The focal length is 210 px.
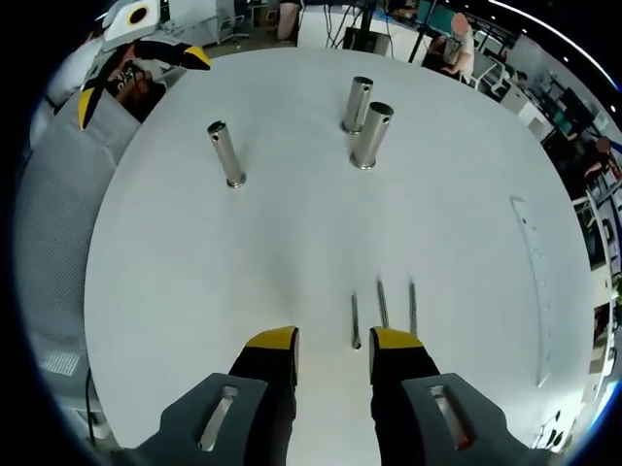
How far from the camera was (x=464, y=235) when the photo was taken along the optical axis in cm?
17.1

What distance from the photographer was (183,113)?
209mm

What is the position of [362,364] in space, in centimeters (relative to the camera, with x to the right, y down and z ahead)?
(2.7, 8.8, 12.3)

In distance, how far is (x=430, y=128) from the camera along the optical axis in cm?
23.3

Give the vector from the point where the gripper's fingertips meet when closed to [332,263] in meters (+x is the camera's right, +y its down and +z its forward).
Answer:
(0.003, -0.043, 0.023)

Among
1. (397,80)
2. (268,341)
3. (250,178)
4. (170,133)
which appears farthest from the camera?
(397,80)

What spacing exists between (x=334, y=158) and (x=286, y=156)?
0.046m

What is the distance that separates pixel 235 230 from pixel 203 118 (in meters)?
0.180

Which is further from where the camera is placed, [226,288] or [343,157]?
[343,157]

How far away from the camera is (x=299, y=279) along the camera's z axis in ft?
0.467

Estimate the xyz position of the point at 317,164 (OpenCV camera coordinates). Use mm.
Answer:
(-5, -68, 182)

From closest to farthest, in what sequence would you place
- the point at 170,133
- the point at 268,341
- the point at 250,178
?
1. the point at 268,341
2. the point at 250,178
3. the point at 170,133

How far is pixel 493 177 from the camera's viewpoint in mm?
216

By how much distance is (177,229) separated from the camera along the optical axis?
14.6 cm

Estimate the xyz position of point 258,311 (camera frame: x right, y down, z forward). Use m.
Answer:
(-0.044, 0.050, 0.131)

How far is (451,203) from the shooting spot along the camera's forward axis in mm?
184

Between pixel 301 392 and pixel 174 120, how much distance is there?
0.348m

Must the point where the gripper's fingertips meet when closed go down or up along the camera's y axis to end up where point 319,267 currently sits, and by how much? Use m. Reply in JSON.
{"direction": "up", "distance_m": 0.041}

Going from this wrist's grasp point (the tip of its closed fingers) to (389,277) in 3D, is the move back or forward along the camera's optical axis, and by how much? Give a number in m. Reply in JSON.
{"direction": "forward", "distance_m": 0.023}

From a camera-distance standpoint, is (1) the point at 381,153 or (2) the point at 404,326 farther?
(1) the point at 381,153

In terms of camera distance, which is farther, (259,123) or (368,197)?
(259,123)

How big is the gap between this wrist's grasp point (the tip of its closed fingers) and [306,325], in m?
0.016

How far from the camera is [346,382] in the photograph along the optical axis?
0.117m

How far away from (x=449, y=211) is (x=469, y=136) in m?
0.197

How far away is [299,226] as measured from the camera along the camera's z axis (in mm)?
157

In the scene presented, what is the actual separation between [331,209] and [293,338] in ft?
0.346

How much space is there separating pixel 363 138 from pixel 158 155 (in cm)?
23.3
